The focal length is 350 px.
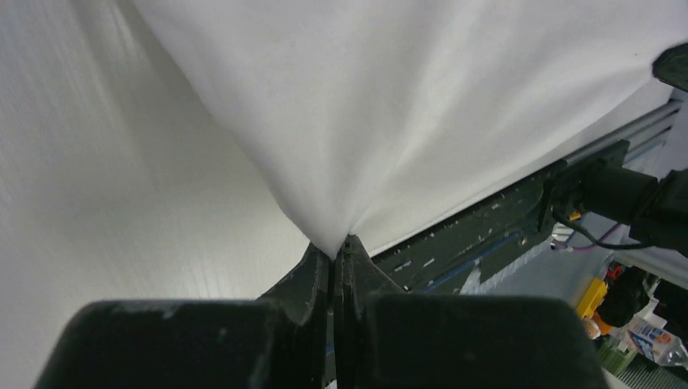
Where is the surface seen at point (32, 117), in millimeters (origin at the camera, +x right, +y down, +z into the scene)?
(-107, -27, 119)

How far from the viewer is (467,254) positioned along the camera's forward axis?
0.346 meters

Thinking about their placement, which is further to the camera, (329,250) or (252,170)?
(252,170)

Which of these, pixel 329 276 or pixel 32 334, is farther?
pixel 32 334

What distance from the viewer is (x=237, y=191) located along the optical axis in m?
0.175

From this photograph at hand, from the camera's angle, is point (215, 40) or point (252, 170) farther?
point (252, 170)

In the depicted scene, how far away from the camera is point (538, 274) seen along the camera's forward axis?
0.495 metres

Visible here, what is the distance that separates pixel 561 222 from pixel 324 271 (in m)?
0.427

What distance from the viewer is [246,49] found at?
4.25 inches

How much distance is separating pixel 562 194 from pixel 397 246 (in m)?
0.250

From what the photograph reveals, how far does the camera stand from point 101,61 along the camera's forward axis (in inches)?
4.87

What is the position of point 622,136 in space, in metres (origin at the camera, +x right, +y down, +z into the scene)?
(0.384, -0.081, 0.477)

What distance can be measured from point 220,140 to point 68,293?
0.091 m

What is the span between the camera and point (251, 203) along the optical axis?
183 millimetres

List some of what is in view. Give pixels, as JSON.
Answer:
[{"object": "cloth", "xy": [390, 121]}]

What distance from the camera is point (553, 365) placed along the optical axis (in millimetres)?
30

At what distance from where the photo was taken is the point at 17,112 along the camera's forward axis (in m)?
0.116

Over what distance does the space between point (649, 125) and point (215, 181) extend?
25.60 inches
